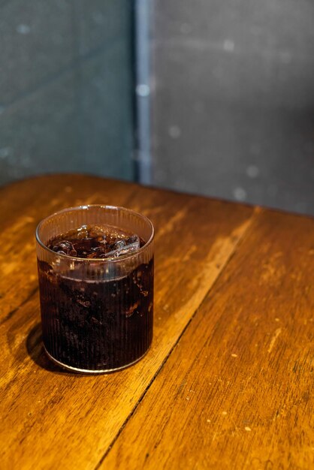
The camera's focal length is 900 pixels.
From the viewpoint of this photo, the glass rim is sixty-one centimetres away.
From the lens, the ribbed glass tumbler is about sixty-one centimetres away.
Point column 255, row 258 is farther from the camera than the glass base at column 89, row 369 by sixteen centimetres.
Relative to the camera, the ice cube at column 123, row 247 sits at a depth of sixty-four centimetres.
